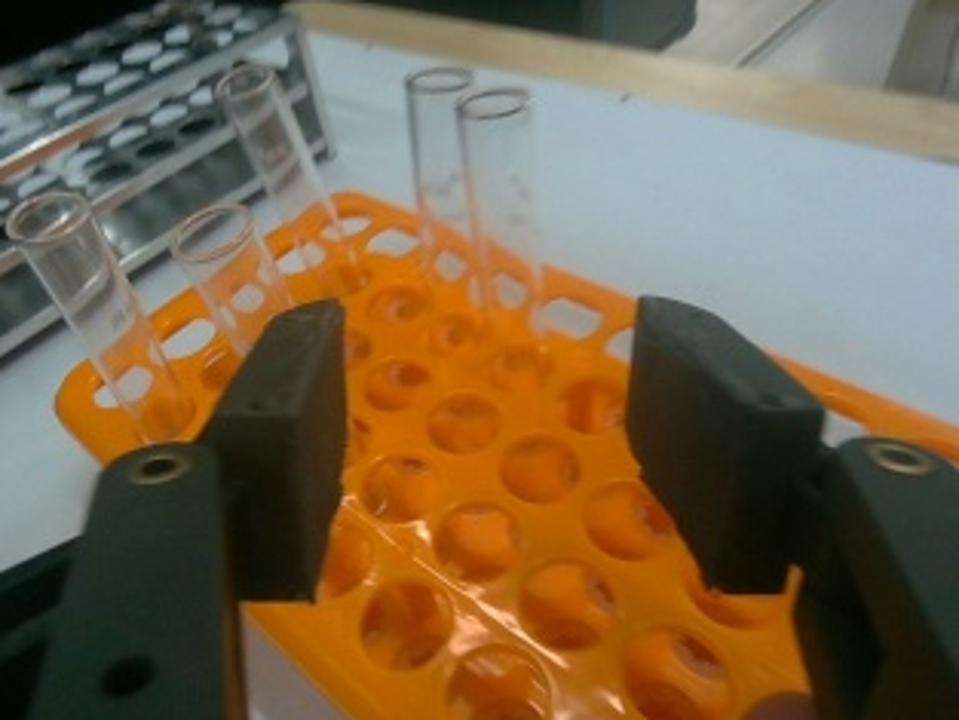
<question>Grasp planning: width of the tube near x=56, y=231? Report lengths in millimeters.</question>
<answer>About 14 mm, judging by the image.</answer>
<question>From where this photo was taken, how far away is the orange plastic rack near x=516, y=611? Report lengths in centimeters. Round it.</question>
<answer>13 cm or so.</answer>
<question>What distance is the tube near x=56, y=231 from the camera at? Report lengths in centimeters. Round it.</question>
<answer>About 12 cm from the camera.</answer>
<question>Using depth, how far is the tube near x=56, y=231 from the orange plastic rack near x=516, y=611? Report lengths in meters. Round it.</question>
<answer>I get 0.11 m.</answer>
